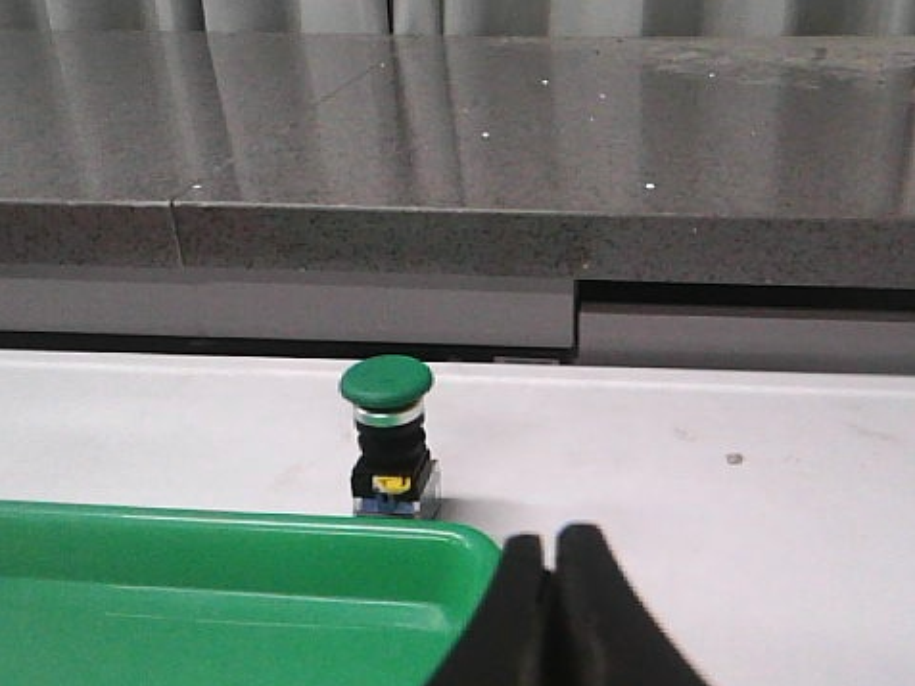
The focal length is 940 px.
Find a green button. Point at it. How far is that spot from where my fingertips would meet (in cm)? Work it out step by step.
Where the fingertips would meet: at (569, 602), depth ≈ 11.7 cm
Green button: at (382, 384), depth ≈ 38.4 cm
Forward = object depth - fingertip depth = 38.4 - 11.7 = 26.7 cm
Right of the fingertips ≈ -6.9 cm
Down from the fingertips ≈ -1.5 cm
Distance = √(forward² + right² + down²) = √(26.7² + (-6.9)² + (-1.5)²) = 27.6 cm
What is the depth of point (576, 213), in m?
0.510
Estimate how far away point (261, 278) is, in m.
0.552
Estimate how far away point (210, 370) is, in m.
0.560
